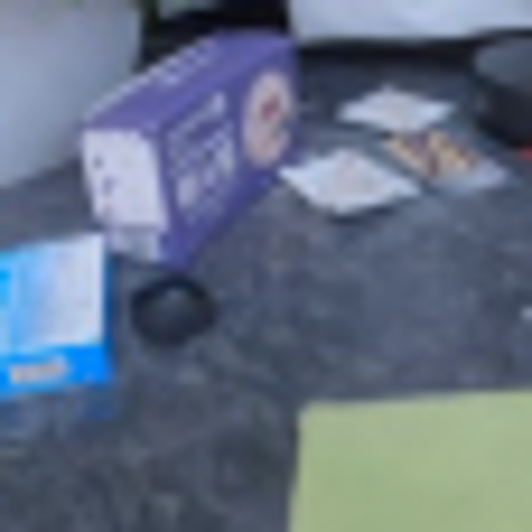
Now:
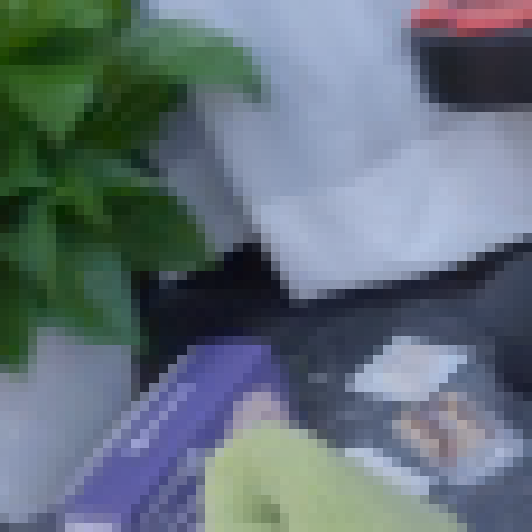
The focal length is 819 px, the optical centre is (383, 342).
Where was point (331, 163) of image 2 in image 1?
out of view
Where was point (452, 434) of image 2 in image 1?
[439, 158]
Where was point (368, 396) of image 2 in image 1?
[359, 124]
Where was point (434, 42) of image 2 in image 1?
out of view
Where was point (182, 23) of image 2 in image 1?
out of view
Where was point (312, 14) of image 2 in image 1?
out of view
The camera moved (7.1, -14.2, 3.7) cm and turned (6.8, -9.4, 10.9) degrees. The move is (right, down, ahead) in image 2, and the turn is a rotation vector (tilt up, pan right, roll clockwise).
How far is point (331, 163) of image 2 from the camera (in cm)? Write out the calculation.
In image 1: out of view, so can't triangulate
Depth ≈ 60.4 cm
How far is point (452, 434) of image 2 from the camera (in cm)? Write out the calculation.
In image 1: (439, 158)
Lens distortion: small
Without the rotation = (439, 158) rotated by (-6.8, 9.4, -10.9) degrees = (546, 235)
Parallax in y = 235 − 434 = -199 px
Pixels from centre = 235 − 342 = -107 px
Depth = (focal length × move down − pixels from centre × move ahead) ÷ parallax = (819 × (-14.2) − (-107) × 3.7) ÷ (-199) = (-11629.8 − (-395.9)) ÷ (-199) = -11233.9 ÷ (-199) = 56.5 cm
